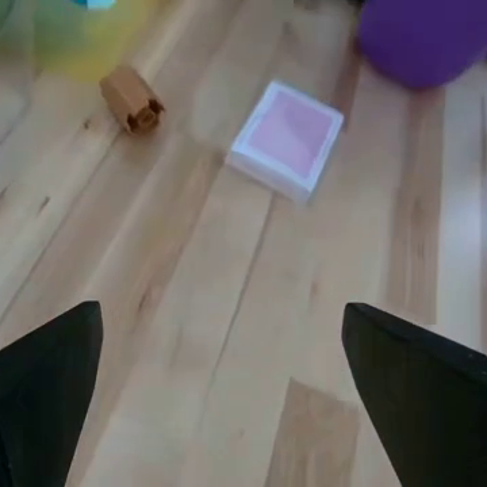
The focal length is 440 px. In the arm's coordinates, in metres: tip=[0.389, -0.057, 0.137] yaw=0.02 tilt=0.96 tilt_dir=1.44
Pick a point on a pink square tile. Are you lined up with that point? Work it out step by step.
Pink square tile: at (288, 135)
Spot straight below the gripper: (151, 437)
Offset right in the picture ≈ 0.091 m
Offset up in the picture ≈ 0.211 m
Picture right, in the arm's axes = (cos(yaw), sin(yaw)) = (cos(0.02), sin(0.02)) = (1.000, 0.020)
Picture up, in the arm's axes = (-sin(yaw), cos(yaw)) = (-0.020, 1.000)
Move = offset right × picture right + offset up × picture up = 0.091 × (1.000, 0.020) + 0.211 × (-0.020, 1.000) = (0.087, 0.213) m
New position = tip + move = (0.389, -0.057) + (0.087, 0.213) = (0.476, 0.156) m
Length of the move = √(0.087² + 0.213²) = 0.230 m
Lined up (within 0.02 m)? 0.230 ≥ 0.02, so no
